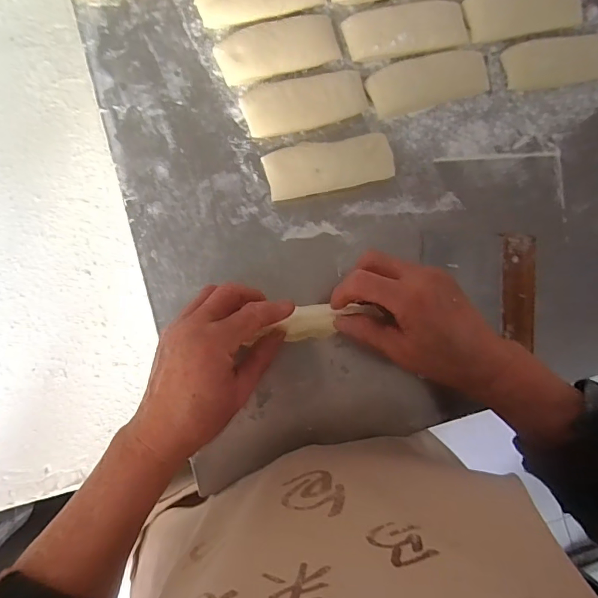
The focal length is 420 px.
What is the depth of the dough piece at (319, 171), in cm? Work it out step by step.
Edge pixels: (265, 176), (392, 151)
True size ≈ 12.7 cm
Size in the image = √((392 − 265)² + (176 − 151)²) = 129 px
Distance from the camera = focal length × true size ÷ size in the image = 420 × 12.7 ÷ 129 = 41.3 cm
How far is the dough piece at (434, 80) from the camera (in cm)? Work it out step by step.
Edge pixels: (368, 96), (486, 66)
True size ≈ 12.4 cm
Size in the image = √((486 − 368)² + (96 − 66)²) = 122 px
Distance from the camera = focal length × true size ÷ size in the image = 420 × 12.4 ÷ 122 = 42.7 cm
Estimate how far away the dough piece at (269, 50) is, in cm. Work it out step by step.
Edge pixels: (216, 63), (334, 32)
True size ≈ 12.0 cm
Size in the image = √((334 − 216)² + (63 − 32)²) = 122 px
Distance from the camera = focal length × true size ÷ size in the image = 420 × 12.0 ÷ 122 = 41.3 cm
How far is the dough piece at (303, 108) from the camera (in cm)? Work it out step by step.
Edge pixels: (242, 114), (365, 93)
True size ≈ 12.2 cm
Size in the image = √((365 − 242)² + (114 − 93)²) = 125 px
Distance from the camera = focal length × true size ÷ size in the image = 420 × 12.2 ÷ 125 = 41.0 cm
